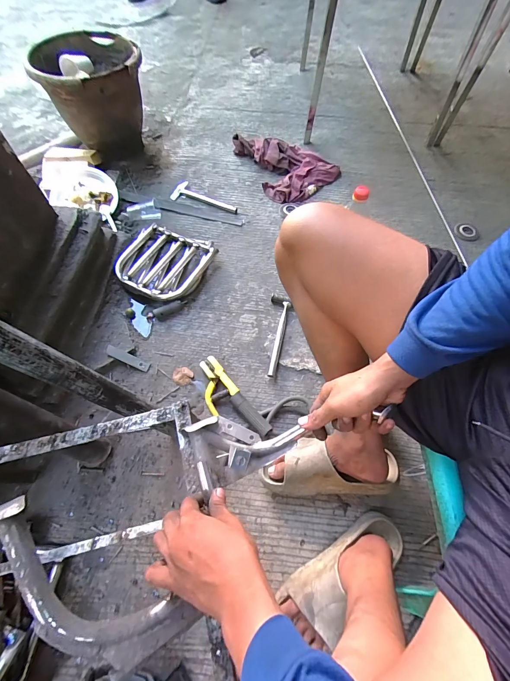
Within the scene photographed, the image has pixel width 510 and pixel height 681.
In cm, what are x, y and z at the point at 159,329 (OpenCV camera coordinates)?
(-27.1, -3.0, 86.7)

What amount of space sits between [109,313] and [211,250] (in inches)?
13.66

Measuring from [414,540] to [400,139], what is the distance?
140.4cm

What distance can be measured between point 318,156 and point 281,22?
122.8 cm

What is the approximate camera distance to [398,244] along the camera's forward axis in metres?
0.425

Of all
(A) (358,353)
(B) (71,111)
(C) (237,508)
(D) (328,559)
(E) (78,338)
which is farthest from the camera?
(B) (71,111)

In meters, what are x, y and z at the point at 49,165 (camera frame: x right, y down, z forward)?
(-0.723, -0.615, 1.081)

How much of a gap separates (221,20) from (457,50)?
1340 mm

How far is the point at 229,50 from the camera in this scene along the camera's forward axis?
1.632 m

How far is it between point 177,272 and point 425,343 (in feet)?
2.456

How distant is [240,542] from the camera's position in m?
0.307

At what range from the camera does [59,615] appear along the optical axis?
0.977 ft

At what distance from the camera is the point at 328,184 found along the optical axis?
111.9 centimetres

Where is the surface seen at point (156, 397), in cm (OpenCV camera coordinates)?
(-25.3, 14.6, 78.8)

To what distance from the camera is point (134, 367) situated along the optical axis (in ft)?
2.671

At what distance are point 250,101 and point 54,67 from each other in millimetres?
766

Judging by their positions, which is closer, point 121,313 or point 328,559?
point 328,559

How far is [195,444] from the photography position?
1.416ft

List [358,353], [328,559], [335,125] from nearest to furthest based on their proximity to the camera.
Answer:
1. [358,353]
2. [328,559]
3. [335,125]

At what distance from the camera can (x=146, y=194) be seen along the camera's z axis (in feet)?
3.599

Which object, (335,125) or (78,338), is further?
(335,125)

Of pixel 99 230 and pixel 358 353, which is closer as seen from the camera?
pixel 358 353

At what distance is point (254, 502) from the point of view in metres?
0.678
